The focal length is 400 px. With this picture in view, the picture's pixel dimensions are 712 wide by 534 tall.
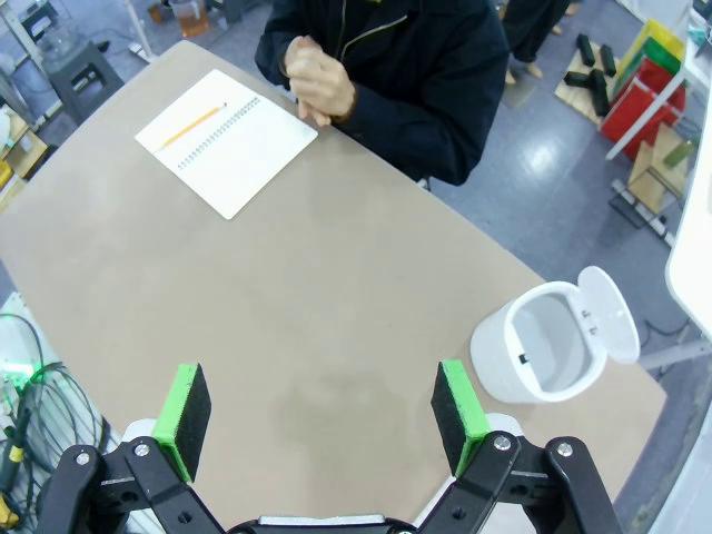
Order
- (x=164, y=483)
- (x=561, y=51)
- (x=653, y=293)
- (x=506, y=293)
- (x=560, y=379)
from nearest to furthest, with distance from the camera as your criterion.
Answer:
(x=164, y=483)
(x=560, y=379)
(x=506, y=293)
(x=653, y=293)
(x=561, y=51)

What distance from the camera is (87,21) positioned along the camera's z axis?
198.4cm

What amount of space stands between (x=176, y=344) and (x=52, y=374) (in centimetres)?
37.5

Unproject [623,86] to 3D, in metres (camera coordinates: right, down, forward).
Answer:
(1.513, -1.080, 1.743)

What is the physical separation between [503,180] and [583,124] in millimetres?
700

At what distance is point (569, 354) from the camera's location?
499 mm

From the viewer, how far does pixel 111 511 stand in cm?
7.9

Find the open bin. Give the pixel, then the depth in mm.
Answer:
[552, 342], 534 mm

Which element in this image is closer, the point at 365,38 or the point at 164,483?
the point at 164,483

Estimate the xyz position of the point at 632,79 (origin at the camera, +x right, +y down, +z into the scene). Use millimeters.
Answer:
(1372, -980, 1493)

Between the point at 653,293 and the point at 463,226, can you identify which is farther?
the point at 653,293

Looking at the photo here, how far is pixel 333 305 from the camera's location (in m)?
0.567

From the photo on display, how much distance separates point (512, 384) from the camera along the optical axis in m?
0.438

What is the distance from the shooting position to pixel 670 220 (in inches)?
65.39

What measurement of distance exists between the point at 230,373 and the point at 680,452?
6.416 feet

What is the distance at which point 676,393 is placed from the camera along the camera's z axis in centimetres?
138.2

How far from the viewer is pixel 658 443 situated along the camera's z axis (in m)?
1.316

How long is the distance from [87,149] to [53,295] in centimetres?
29.4
